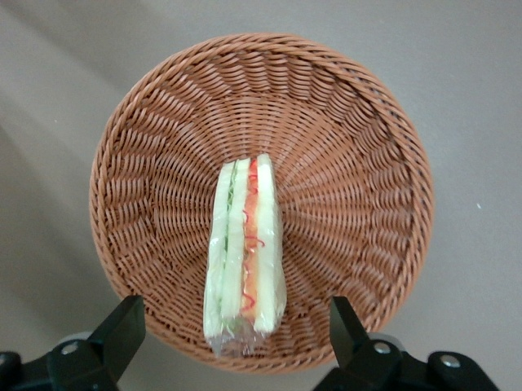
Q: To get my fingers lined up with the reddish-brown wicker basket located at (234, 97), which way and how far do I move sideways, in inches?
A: 0.6 to the left
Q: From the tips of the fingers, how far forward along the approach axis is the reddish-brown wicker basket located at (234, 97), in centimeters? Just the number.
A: 15.8
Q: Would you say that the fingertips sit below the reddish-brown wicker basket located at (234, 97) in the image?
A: yes
